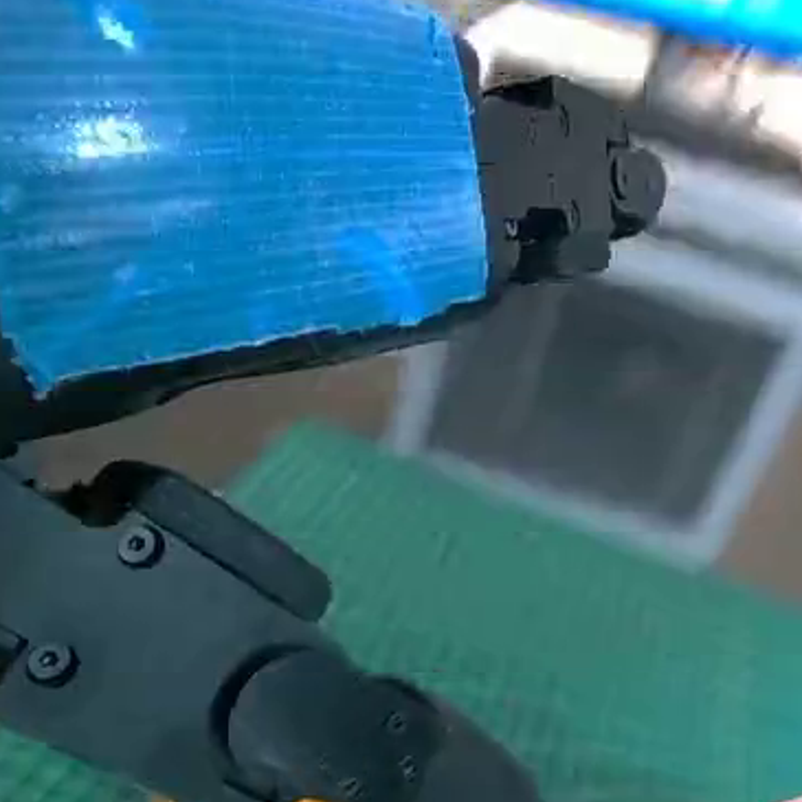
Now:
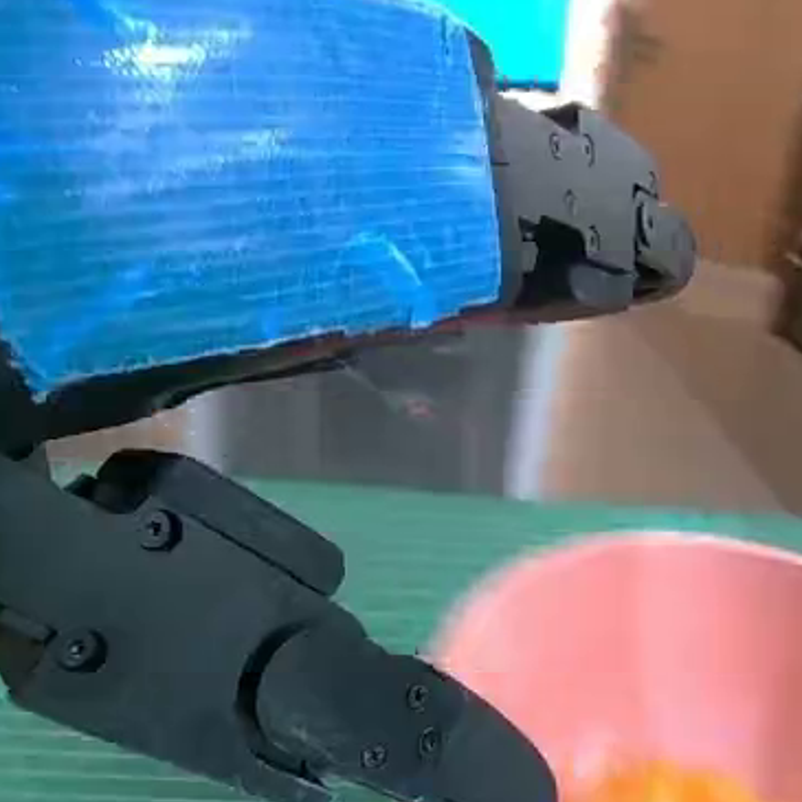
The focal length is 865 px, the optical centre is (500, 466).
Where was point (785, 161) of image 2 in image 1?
out of view
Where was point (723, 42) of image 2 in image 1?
out of view
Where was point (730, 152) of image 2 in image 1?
out of view
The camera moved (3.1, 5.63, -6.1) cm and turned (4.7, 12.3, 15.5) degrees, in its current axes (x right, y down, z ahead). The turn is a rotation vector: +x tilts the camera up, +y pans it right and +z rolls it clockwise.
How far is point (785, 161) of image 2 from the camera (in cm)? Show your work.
Match in image 1: out of view, so can't triangulate
Depth by eye ≈ 291.8 cm
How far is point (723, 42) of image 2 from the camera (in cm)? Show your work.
Match in image 1: out of view, so can't triangulate
Depth by eye ≈ 274.4 cm
